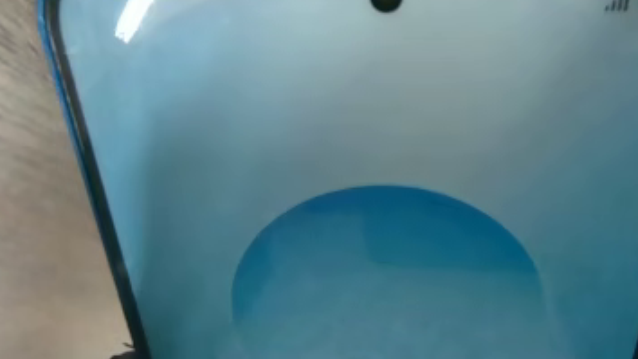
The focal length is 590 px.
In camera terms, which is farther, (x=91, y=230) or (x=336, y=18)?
(x=91, y=230)

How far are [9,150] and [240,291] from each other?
0.134m

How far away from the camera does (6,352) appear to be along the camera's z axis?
1.020 feet

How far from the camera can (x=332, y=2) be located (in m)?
0.064

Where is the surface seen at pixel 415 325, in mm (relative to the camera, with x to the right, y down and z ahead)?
(14, 21, 81)

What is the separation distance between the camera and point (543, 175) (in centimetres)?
6.8

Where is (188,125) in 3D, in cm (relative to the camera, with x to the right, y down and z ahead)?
(-1.5, -0.6, 7.3)

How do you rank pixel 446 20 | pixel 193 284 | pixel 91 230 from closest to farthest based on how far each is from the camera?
pixel 446 20
pixel 193 284
pixel 91 230

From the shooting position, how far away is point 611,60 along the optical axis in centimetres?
6.1

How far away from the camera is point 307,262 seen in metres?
0.079

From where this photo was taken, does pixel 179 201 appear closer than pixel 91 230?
Yes

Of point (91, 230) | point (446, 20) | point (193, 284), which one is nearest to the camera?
point (446, 20)

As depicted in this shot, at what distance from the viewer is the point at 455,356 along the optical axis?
0.083m

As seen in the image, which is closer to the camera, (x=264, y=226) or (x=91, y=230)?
(x=264, y=226)

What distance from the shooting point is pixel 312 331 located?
0.084 metres

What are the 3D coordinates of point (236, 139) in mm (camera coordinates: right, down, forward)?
(-10, -5, 73)

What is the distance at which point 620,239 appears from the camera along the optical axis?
0.070 metres

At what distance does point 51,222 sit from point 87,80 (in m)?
0.170

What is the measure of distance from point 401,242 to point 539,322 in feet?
0.076

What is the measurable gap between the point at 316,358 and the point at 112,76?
1.84 inches

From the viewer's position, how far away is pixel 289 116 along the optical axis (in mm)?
70

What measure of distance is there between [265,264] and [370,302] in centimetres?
1.5
